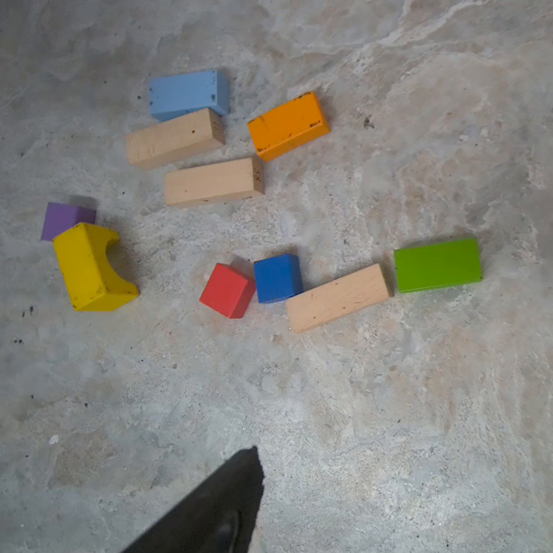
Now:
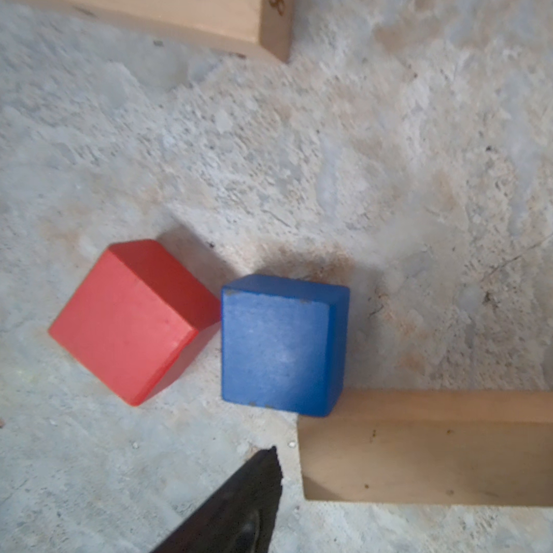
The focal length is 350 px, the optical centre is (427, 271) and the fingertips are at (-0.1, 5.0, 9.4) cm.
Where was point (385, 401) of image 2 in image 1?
[317, 289]
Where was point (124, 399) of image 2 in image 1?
[229, 317]
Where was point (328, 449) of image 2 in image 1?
[298, 308]
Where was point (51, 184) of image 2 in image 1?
[193, 259]
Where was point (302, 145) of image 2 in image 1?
[273, 216]
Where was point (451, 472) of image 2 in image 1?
[343, 300]
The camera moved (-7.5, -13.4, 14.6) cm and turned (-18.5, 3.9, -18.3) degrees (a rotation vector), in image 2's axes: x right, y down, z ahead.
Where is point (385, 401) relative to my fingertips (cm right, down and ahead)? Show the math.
In image 1: (317, 289)
Lens distortion: small
Corrected for the turn = (317, 289) rotated by (18.5, -3.9, 18.3) degrees = (302, 131)
Parallax in y = 131 - 401 = -270 px
Pixels from centre = 131 - 271 = -140 px
Depth = (focal length · move down - pixels from centre · move ahead) / parallax = (350 · (-13.4) - (-140) · 14.6) / (-270) = (-4690 - (-2044)) / (-270) = -2646 / (-270) = 9.8 cm
Right of the camera ≈ -1.2 cm
Down from the camera ≈ 3.4 cm
From the fingertips = (right, down, depth) - fingertips = (-1.2, 3.4, 9.8) - (-0.1, 5.0, 9.4) = (-1.1, -1.6, 0.4) cm
Would closing now pinch that exact spot? maybe
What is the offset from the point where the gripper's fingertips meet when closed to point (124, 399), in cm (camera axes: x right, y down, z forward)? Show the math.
In image 1: (229, 317)
Lens distortion: small
Corrected for the turn = (229, 317) rotated by (18.5, -3.9, 18.3) degrees = (201, 129)
Parallax in y = 129 - 399 = -270 px
Pixels from centre = 129 - 271 = -142 px
Depth = (focal length · move down - pixels from centre · move ahead) / parallax = (350 · (-13.4) - (-142) · 14.6) / (-270) = (-4690 - (-2073.2)) / (-270) = -2616.8 / (-270) = 9.7 cm
Right of the camera ≈ -8.4 cm
Down from the camera ≈ 3.3 cm
From the fingertips = (right, down, depth) - fingertips = (-8.4, 3.3, 9.7) - (-0.1, 5.0, 9.4) = (-8.3, -1.7, 0.3) cm
Would closing now pinch that exact spot? no
